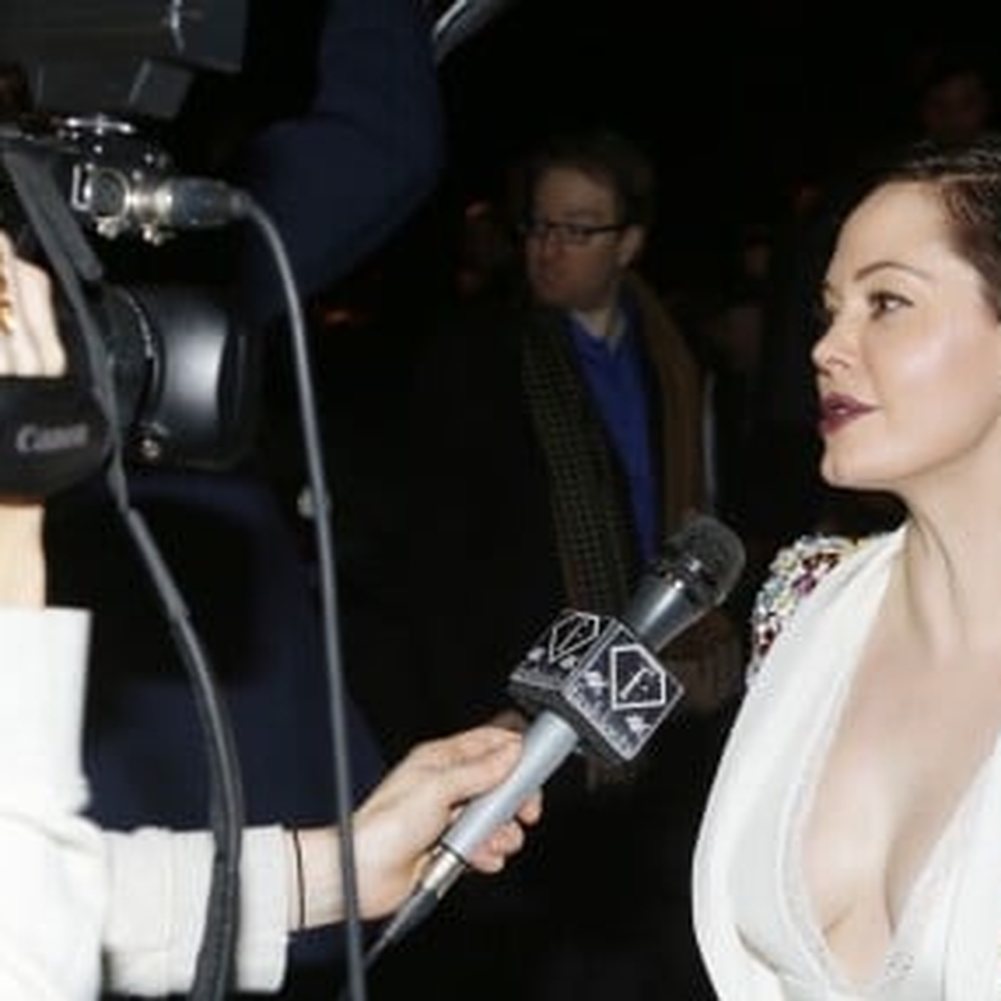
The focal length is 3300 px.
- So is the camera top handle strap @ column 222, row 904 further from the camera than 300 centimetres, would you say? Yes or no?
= no
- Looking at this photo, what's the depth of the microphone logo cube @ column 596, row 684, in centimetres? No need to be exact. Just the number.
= 178
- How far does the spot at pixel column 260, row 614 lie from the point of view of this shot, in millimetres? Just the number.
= 2171
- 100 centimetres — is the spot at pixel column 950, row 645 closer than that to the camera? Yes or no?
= no
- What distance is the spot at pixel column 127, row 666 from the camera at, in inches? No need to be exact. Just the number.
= 82
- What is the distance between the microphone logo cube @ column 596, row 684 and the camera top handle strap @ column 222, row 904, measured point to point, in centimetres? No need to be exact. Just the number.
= 37
